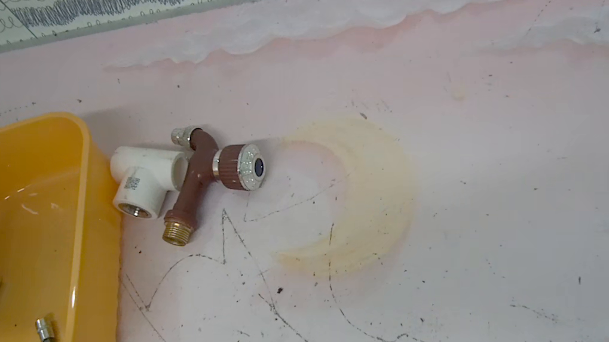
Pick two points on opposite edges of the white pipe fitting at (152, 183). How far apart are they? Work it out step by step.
True size ≈ 5.3 cm
Edge pixels: (118, 181), (181, 185)
Size in the image = √((181 − 118)² + (185 − 181)²) = 63 px
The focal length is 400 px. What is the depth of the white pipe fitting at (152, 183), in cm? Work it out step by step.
Depth = focal length × true size / size in the image = 400 × 5.3 / 63 = 33.7 cm
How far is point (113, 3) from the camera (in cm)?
51.6
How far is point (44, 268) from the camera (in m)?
0.36
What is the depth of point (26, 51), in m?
0.51
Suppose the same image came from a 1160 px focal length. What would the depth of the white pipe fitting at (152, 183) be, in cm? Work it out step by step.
Depth = focal length × true size / size in the image = 1160 × 5.3 / 63 = 97.6 cm
